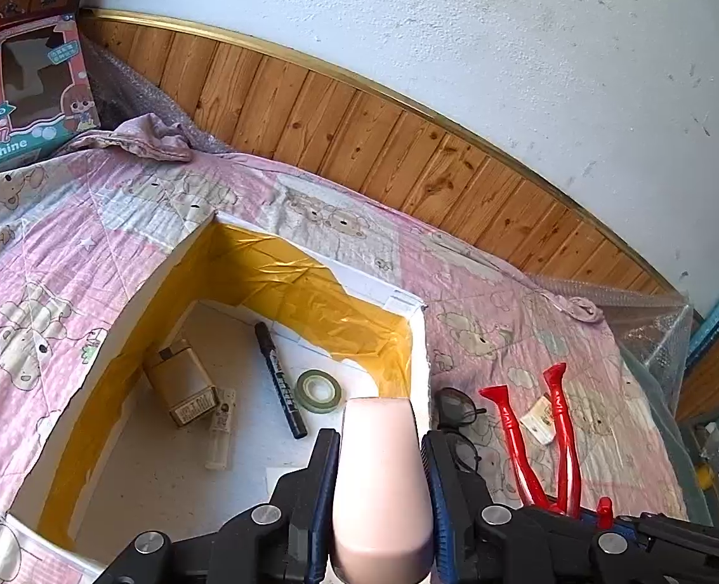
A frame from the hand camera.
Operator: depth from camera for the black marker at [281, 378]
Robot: 371 millimetres
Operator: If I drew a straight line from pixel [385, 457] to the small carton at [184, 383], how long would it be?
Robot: 241 millimetres
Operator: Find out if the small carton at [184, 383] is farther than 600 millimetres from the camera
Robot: no
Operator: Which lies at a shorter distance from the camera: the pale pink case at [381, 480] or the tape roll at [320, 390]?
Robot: the pale pink case
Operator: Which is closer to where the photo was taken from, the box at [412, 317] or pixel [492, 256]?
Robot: the box at [412, 317]
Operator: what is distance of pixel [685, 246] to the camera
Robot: 776 millimetres
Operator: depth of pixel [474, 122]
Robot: 667 millimetres
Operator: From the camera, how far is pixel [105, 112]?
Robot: 561 millimetres
